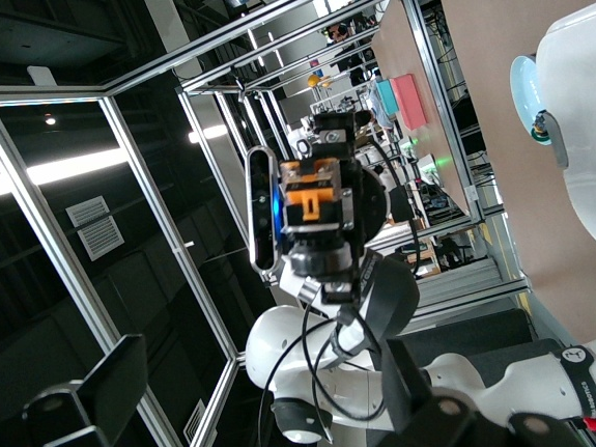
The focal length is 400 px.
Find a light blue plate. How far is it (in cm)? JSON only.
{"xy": [527, 95], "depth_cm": 80.4}
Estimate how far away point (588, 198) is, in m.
0.404
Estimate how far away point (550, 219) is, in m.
0.964
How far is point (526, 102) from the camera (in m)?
0.817
